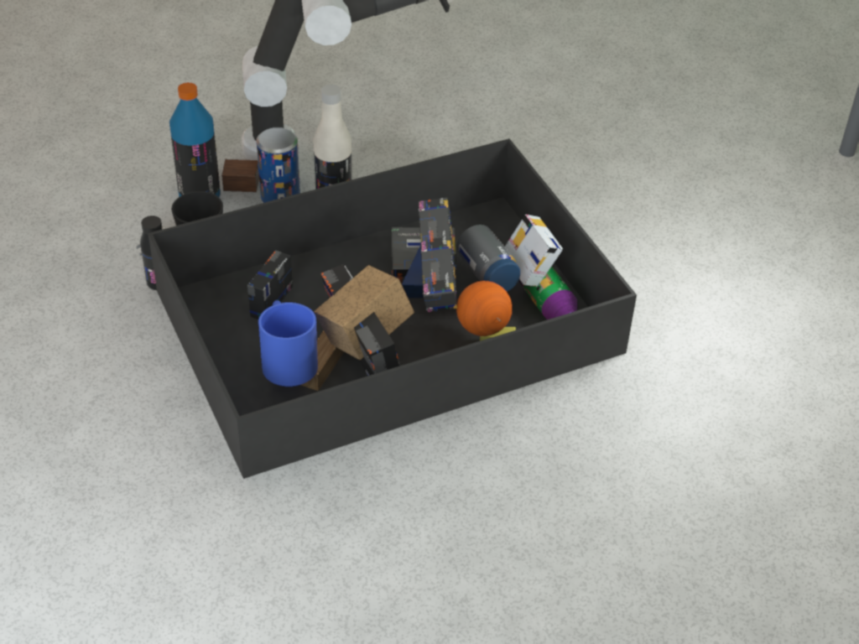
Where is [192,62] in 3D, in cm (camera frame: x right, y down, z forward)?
(-44.1, -48.3, 255.1)

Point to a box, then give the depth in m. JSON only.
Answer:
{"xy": [437, 255], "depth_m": 2.005}

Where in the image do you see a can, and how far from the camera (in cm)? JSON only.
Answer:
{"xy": [278, 163], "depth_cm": 218.6}

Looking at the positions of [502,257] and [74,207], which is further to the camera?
[74,207]

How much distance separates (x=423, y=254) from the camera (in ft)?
6.595

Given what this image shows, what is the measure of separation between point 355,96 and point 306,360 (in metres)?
0.751

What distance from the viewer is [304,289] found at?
211.6cm

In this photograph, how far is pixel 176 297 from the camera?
1.943 metres

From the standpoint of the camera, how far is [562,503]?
183.6 cm

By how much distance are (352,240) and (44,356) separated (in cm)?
51.5

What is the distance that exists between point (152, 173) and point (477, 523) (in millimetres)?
897

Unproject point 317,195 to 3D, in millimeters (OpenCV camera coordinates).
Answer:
(-172, -194, 2110)

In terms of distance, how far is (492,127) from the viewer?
2.433 meters

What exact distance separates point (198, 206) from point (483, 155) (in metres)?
0.462

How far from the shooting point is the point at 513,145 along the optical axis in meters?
2.199

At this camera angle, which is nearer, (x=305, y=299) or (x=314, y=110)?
(x=305, y=299)

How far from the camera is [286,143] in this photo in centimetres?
218.2

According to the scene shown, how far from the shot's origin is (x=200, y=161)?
2.192m

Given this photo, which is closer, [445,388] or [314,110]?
[445,388]
